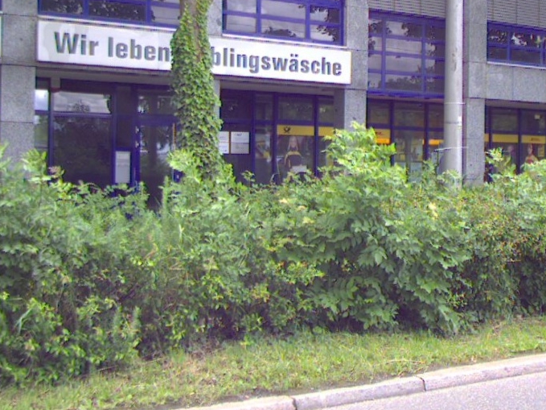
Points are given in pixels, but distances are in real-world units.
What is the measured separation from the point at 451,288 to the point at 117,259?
3.17m

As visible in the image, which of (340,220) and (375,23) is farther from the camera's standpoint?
(375,23)

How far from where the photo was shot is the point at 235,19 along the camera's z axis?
1651cm

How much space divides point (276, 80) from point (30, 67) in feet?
18.6

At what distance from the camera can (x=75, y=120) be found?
17.6 meters

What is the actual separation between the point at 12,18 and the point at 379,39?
28.8 ft

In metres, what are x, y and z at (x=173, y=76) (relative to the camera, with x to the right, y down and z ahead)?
(-1.47, -1.81, 11.58)

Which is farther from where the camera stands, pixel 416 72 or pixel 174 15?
pixel 416 72

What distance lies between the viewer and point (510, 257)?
7.75 metres

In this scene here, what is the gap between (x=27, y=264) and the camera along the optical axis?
16.6ft

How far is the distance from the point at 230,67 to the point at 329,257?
10193mm

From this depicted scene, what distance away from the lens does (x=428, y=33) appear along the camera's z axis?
19.9 m

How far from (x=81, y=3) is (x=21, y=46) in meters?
1.44

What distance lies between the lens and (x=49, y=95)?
17279 mm

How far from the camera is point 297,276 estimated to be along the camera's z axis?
627 cm

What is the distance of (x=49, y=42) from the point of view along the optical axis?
14.3m

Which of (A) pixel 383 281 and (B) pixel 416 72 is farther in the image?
(B) pixel 416 72

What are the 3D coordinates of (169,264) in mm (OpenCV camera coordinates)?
(-742, 407, 5744)

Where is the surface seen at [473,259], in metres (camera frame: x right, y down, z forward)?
(1.79, 0.46, 7.09)

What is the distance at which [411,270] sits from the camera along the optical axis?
652 centimetres

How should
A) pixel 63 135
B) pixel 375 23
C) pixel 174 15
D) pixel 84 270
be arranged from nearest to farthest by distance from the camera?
pixel 84 270 → pixel 174 15 → pixel 63 135 → pixel 375 23

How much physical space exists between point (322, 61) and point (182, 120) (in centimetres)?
656

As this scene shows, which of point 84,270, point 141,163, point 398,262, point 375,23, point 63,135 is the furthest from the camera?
point 141,163
